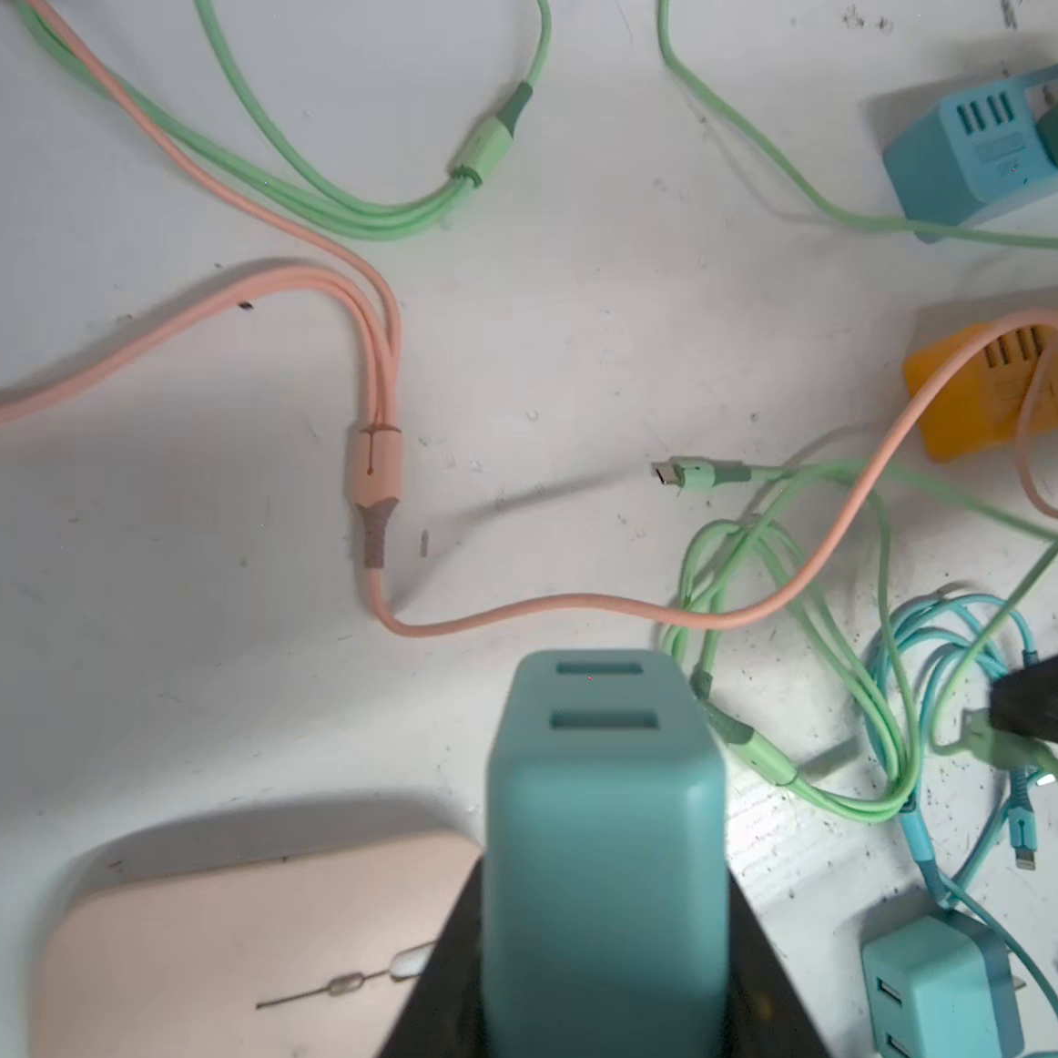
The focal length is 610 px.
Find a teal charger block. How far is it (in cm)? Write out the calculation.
Location: (603, 946)
Endpoints: (483, 871), (727, 871)
Span in pixels = 727 − 483 = 244 px
Physical span ≈ 2.5 cm
Distance from the camera = focal length × physical span ÷ span in pixels = 610 × 2.5 ÷ 244 = 6.2 cm
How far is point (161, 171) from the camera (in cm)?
18.7
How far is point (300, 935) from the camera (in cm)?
15.2
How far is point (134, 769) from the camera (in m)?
0.165
